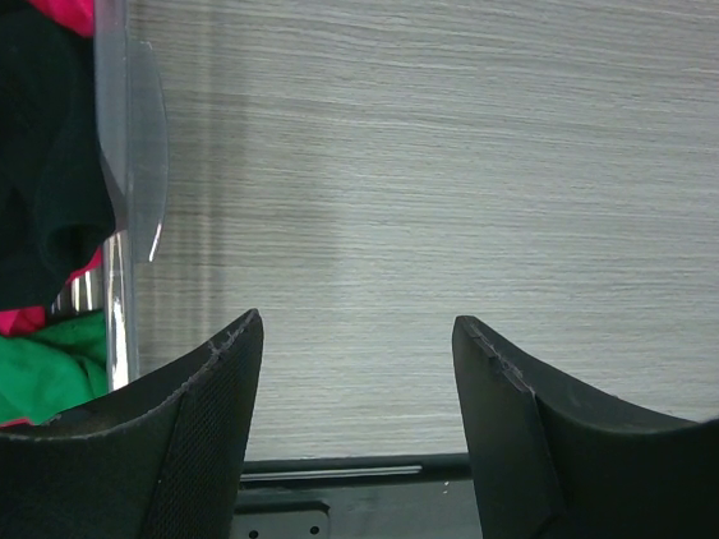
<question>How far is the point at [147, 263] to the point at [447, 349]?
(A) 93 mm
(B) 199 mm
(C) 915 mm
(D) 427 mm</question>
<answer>(B)</answer>
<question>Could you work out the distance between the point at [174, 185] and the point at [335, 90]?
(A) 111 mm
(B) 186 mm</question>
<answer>(A)</answer>
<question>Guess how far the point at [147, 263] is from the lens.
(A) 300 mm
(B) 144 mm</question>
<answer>(A)</answer>
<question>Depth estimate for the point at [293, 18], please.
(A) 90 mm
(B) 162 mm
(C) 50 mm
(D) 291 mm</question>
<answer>(D)</answer>
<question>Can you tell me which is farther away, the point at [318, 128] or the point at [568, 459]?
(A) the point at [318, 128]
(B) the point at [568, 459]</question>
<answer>(A)</answer>
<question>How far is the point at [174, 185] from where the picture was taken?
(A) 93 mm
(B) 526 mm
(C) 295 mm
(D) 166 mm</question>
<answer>(C)</answer>
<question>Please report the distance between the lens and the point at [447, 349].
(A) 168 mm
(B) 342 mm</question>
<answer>(B)</answer>
